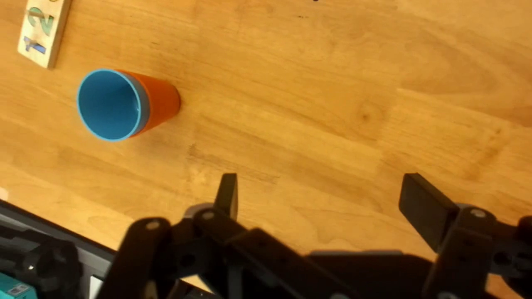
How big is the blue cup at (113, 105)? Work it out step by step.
Actual size ≈ 8.2 cm
Endpoints: (96, 70), (129, 137)
Apparent size = √((129 − 96)² + (137 − 70)²) = 75 px
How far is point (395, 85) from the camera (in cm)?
34.9
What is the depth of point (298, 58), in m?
0.368
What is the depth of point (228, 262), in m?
0.095
